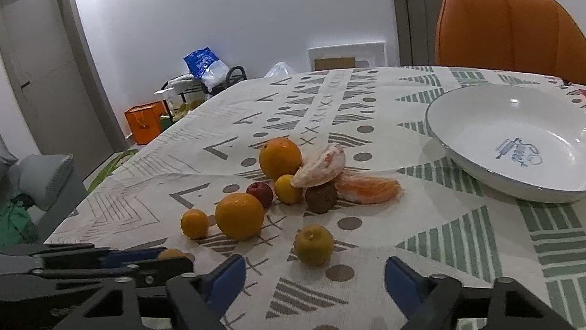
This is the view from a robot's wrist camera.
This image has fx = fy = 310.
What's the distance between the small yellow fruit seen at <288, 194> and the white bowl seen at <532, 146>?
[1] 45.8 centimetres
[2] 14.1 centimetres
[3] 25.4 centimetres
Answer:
3
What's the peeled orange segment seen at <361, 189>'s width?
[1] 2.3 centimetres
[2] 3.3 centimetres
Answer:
1
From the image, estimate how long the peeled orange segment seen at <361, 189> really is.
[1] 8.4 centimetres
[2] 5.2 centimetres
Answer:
2
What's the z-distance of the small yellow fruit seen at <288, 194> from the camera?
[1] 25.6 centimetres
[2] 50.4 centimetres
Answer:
1
